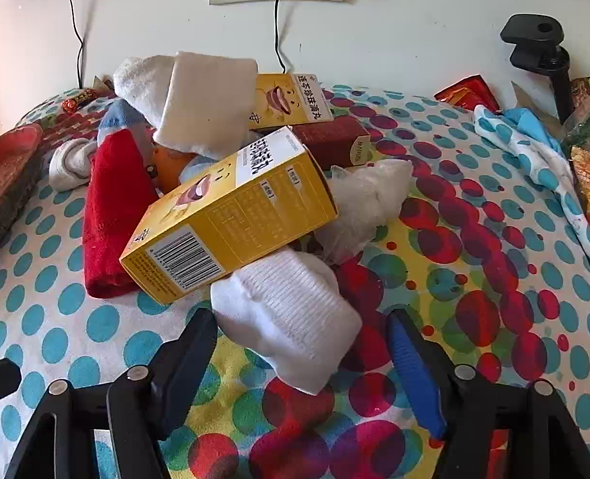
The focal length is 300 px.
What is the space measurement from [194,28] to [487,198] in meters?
0.40

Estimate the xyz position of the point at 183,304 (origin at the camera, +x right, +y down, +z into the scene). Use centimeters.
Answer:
(-6.1, 3.6, 15.2)

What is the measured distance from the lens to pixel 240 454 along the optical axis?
0.10 m

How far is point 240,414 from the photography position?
0.12 m

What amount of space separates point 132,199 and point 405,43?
1.131ft

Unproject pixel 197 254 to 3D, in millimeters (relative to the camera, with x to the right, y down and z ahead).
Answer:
(-37, 6, 107)

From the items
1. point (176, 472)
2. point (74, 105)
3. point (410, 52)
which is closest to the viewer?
point (176, 472)

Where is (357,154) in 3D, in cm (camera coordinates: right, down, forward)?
(4.8, -6.6, 21.8)

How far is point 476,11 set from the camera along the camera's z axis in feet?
0.74

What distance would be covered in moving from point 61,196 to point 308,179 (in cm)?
25.9

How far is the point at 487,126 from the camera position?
0.26 metres

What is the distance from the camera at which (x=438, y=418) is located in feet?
0.20

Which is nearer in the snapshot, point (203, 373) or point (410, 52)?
point (203, 373)

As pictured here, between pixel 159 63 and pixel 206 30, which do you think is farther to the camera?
pixel 206 30

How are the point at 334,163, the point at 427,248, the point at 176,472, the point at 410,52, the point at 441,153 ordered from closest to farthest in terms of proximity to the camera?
1. the point at 176,472
2. the point at 427,248
3. the point at 334,163
4. the point at 441,153
5. the point at 410,52

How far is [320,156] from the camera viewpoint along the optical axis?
21.0 cm

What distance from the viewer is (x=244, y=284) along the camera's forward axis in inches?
4.30

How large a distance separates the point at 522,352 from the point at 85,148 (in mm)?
344

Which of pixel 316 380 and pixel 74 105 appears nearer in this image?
pixel 316 380

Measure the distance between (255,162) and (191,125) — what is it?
0.175 ft

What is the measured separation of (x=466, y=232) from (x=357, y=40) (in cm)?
27.1

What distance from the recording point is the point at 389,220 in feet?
0.62

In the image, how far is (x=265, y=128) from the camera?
0.21 metres
